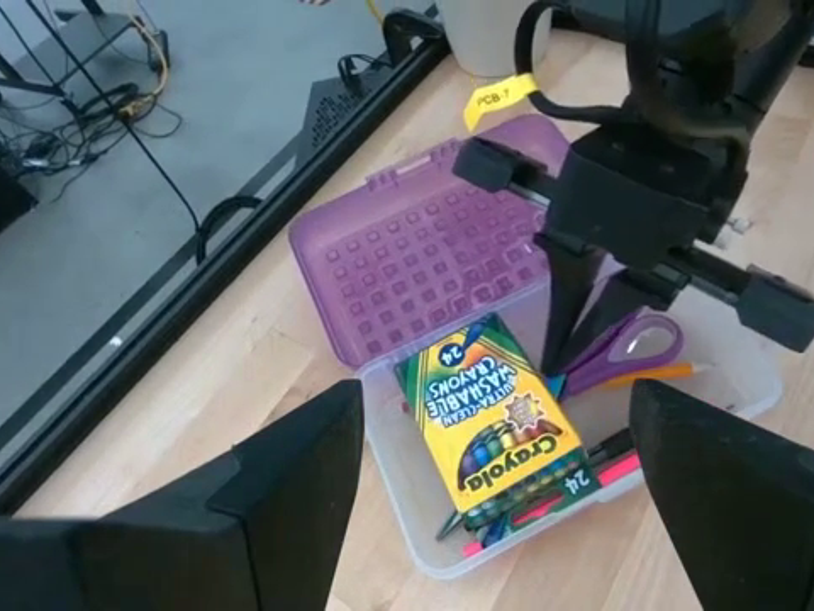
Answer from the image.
Question: Project the fingertip-to-green-yellow crayon box at [487, 416] vector onto the approach axis: how long is it?
Answer: 16.4 centimetres

Question: In the wrist cam, what up/down offset separates the end effector's pointing axis from the green-yellow crayon box at [487, 416]?
Answer: 10.0 centimetres down

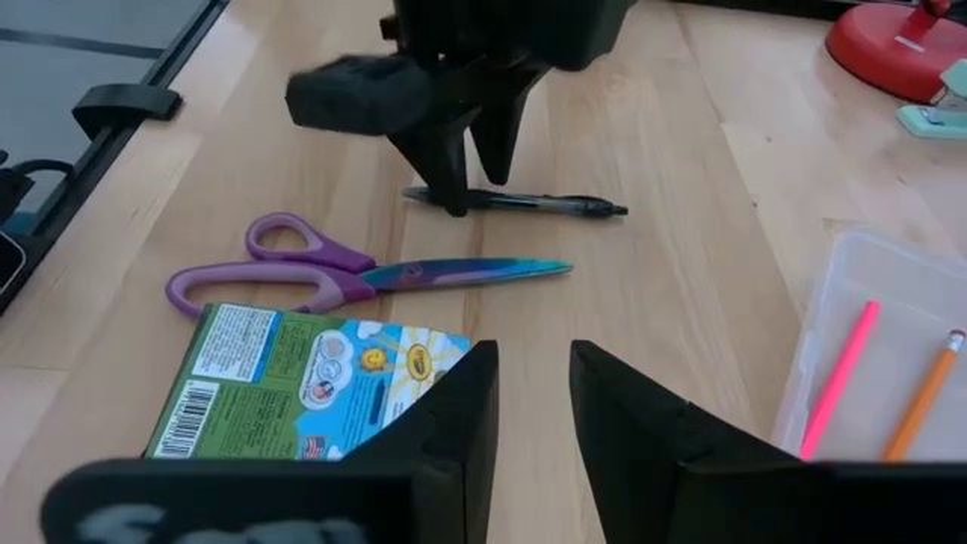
Question: Project the fingertip-to-pink pencil at [839, 377] vector onto the approach axis: how long is it?
Answer: 12.7 centimetres

Question: In the wrist cam, what up/down offset separates the end effector's pointing axis from the orange pencil at [922, 396]?
Answer: 9.4 centimetres down

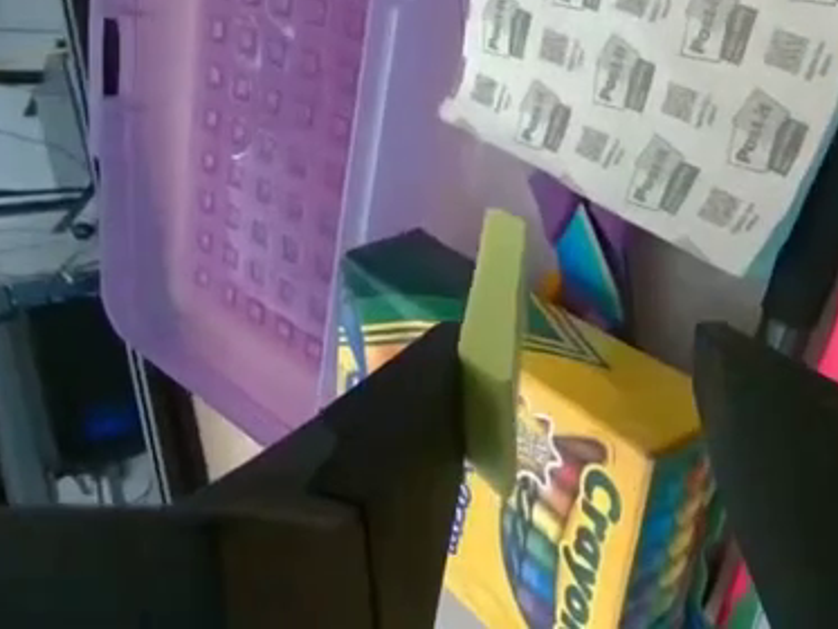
Question: Project the fingertip-to-dark pen vector onto the approach axis: how long is it?
Answer: 2.9 centimetres

Question: In the wrist cam, what up/down offset separates the end effector's pointing axis from the dark pen?
Answer: 1.5 centimetres up

